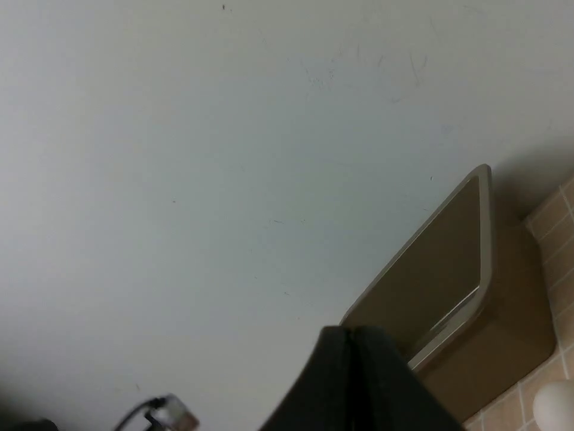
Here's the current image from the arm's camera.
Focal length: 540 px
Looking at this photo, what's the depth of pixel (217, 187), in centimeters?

The camera is 69.2 cm from pixel (217, 187).

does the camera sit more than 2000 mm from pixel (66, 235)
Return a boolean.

false

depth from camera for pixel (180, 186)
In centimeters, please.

Pixel (180, 186) sits about 70.7 cm away.

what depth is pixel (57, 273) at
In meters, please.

0.863 m.

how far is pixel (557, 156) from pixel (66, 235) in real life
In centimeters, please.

My estimate is 65.9 cm.

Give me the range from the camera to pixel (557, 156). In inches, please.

Roughly 21.8 in from the viewpoint.

